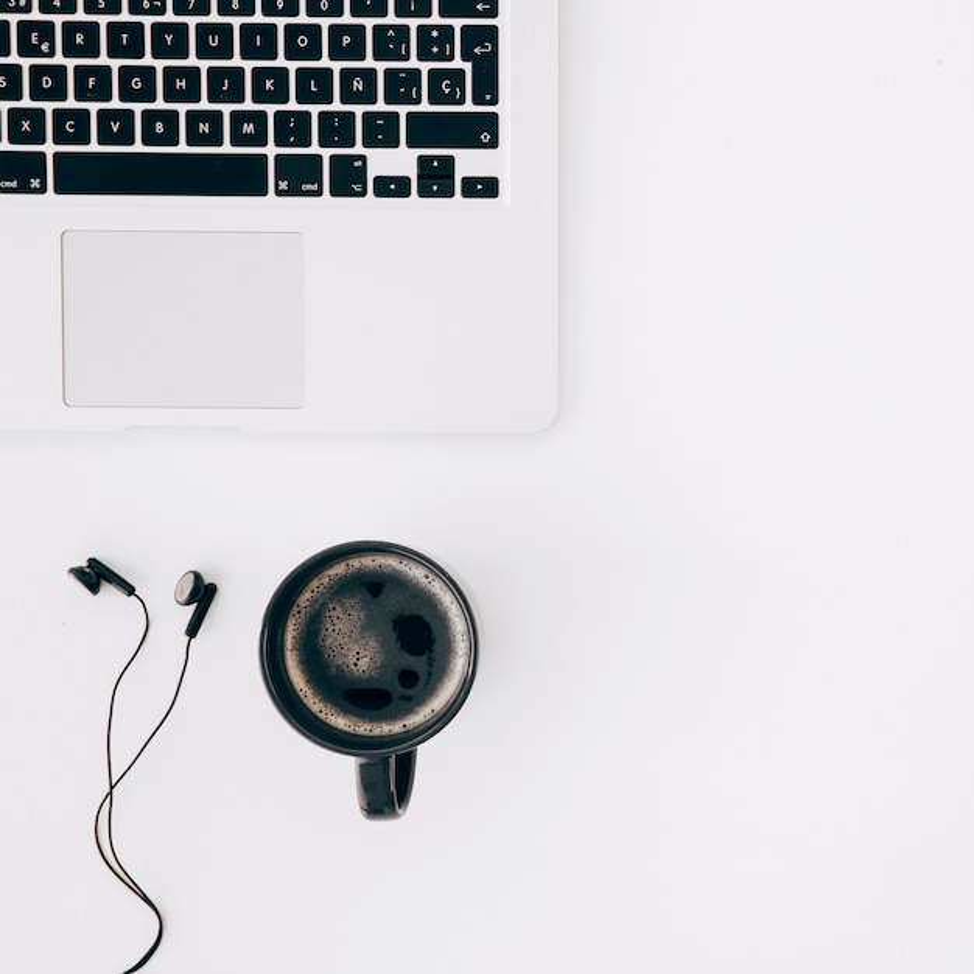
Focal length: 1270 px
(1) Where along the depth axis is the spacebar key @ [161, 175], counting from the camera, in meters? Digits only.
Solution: 0.536
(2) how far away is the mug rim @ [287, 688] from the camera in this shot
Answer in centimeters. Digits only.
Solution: 52.8
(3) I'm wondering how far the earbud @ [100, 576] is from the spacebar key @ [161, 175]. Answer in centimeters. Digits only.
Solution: 17.7
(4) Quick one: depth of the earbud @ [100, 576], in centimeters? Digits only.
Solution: 56.3
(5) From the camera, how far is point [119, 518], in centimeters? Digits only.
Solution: 57.3
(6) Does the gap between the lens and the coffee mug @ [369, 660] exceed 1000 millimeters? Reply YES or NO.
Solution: NO
